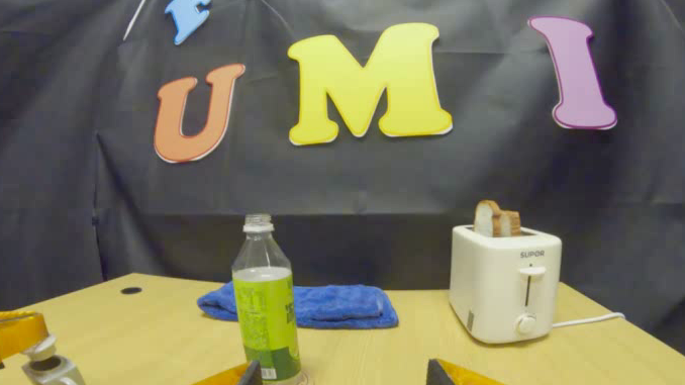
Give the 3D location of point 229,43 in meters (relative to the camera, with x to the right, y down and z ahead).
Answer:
(-0.340, -0.523, 0.852)

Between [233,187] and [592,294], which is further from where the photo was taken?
[233,187]

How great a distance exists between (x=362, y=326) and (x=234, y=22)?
102.0 cm

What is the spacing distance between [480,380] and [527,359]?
0.340 metres

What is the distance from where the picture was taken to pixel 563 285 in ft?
1.871

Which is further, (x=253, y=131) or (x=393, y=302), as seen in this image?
(x=253, y=131)

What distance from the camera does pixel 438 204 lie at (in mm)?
636

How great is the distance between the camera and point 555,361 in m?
0.305

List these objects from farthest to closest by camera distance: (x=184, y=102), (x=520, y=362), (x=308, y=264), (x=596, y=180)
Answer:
1. (x=184, y=102)
2. (x=308, y=264)
3. (x=596, y=180)
4. (x=520, y=362)

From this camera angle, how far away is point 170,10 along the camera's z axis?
98.4 cm

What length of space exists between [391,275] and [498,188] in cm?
31.2

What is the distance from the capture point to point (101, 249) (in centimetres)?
92.1

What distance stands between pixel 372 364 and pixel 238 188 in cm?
56.4

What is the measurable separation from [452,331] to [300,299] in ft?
0.953

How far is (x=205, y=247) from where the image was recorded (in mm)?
801

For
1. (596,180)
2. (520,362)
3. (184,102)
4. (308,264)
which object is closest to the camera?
(520,362)

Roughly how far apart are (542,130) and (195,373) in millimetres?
768

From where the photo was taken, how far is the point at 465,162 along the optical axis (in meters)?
0.622

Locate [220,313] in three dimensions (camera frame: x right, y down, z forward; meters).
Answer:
(-0.227, 0.249, 0.529)

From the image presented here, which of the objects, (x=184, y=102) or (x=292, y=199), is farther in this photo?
(x=184, y=102)

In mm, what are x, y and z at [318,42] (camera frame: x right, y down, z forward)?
(-61, -436, 747)

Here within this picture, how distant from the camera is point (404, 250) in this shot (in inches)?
26.14

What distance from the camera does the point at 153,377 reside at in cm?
30.3
